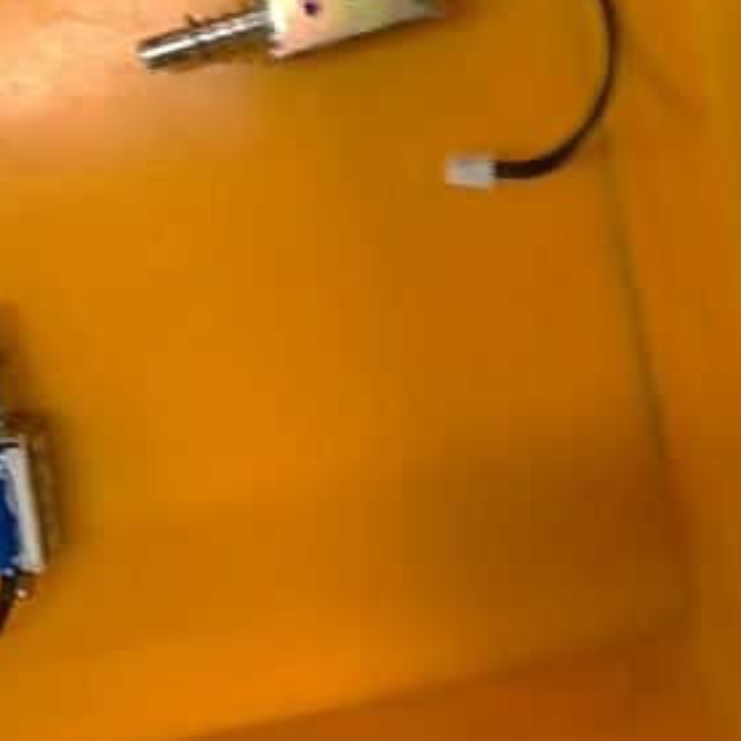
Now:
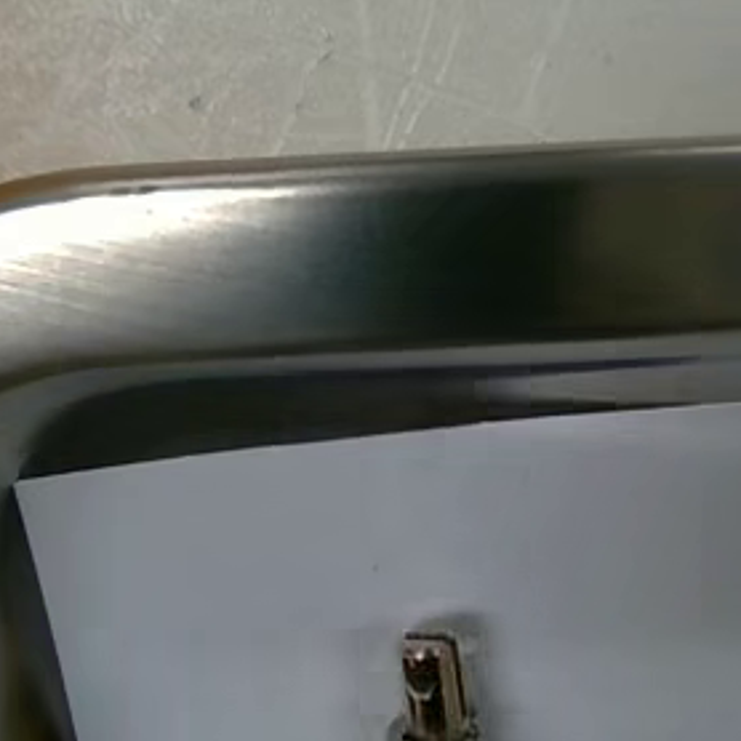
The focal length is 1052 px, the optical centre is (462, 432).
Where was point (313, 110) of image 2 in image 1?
out of view
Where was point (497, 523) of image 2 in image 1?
out of view
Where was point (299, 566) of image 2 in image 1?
out of view
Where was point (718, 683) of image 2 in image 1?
out of view
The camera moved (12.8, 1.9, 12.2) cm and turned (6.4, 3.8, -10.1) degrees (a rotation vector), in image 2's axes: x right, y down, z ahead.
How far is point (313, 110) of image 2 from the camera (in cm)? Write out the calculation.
Same point in image 1: out of view, so can't triangulate
Estimated depth ≈ 9.3 cm
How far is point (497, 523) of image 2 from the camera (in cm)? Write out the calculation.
Same point in image 1: out of view, so can't triangulate
Estimated depth ≈ 9.9 cm
